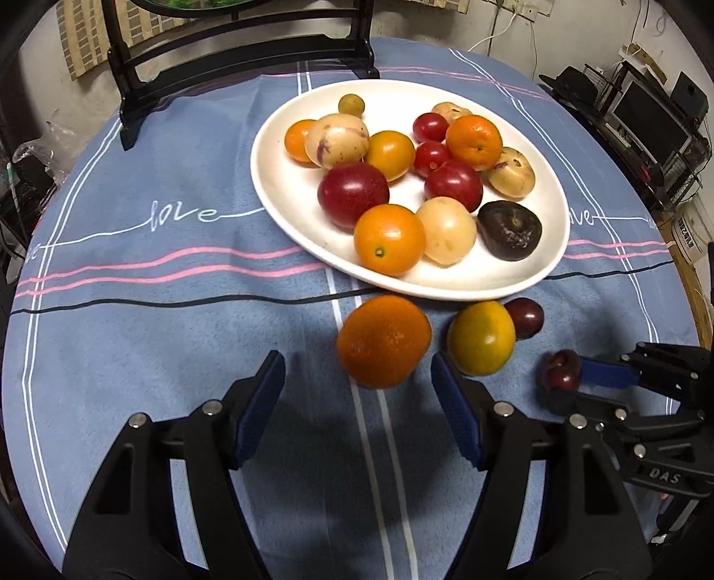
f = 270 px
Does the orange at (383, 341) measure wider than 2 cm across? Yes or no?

Yes

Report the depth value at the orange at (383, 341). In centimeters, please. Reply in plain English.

The distance from the camera to the orange at (383, 341) is 11.1 cm.

